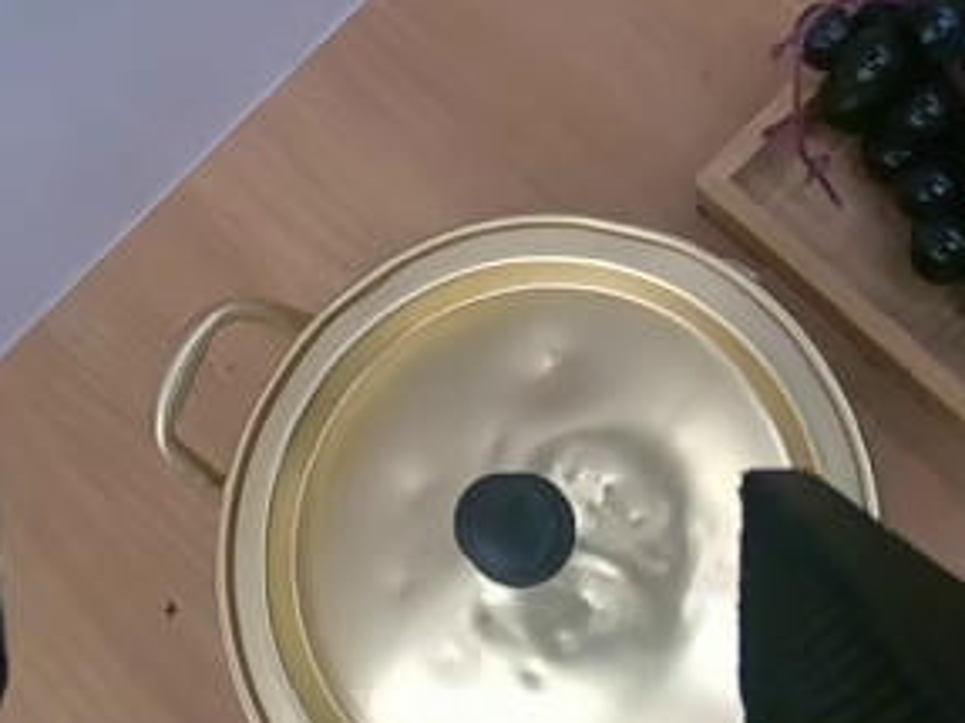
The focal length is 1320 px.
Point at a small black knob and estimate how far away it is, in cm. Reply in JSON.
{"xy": [516, 526], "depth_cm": 30.5}
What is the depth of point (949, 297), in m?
0.39
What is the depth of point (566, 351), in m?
0.35
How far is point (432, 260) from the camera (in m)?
0.36
